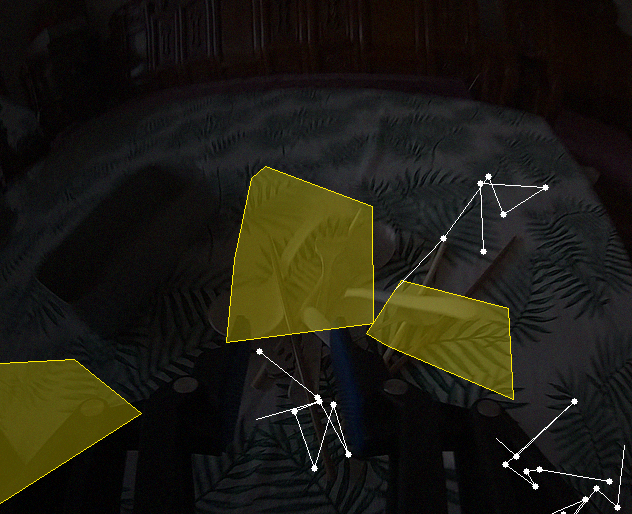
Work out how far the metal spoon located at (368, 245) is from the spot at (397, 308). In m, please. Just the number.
0.071
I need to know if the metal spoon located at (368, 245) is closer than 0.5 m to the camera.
Yep.
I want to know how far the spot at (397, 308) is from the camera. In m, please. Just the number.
0.222
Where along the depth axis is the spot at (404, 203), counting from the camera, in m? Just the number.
0.329
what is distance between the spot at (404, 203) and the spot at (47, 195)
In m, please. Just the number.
0.688
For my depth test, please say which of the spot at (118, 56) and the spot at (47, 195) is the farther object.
spot at (118, 56)
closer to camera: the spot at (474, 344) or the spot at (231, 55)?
spot at (474, 344)
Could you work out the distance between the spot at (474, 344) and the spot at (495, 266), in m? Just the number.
0.087
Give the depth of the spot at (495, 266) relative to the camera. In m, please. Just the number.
0.257
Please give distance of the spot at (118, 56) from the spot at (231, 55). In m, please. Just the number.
0.890
